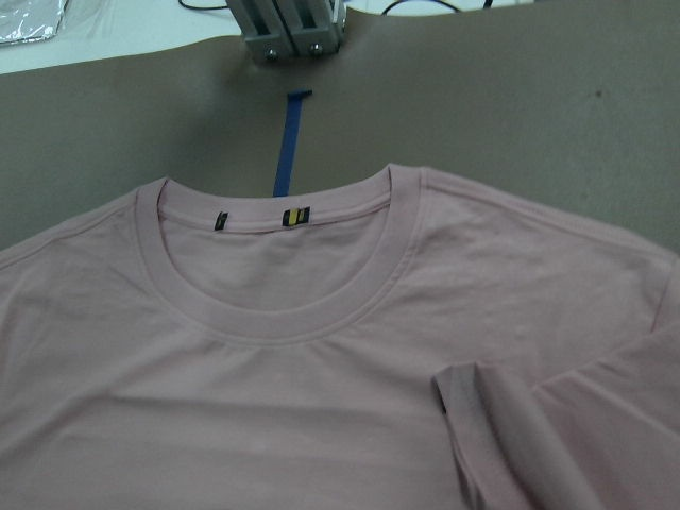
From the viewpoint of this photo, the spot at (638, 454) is 21 centimeters away.
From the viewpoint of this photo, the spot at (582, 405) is 22 centimeters away.
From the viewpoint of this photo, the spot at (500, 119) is 29 centimeters away.
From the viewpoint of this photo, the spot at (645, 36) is 29 centimeters away.
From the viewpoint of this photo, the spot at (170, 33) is 56 centimeters away.
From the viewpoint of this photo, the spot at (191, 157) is 34 centimeters away.
